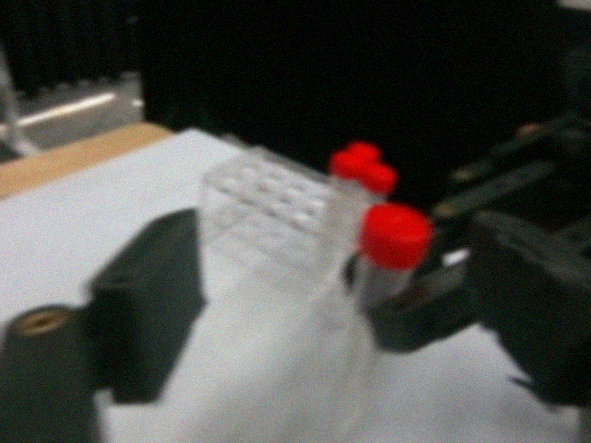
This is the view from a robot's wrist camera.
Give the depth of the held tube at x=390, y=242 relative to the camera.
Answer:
121mm
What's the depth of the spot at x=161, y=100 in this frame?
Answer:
1452mm
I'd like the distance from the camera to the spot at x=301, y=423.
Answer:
245mm
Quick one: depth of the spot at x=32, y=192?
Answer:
393mm
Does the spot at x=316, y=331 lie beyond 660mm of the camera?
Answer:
no
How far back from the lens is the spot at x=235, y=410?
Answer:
246mm
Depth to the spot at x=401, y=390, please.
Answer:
273mm
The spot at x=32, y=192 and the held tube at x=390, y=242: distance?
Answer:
397mm
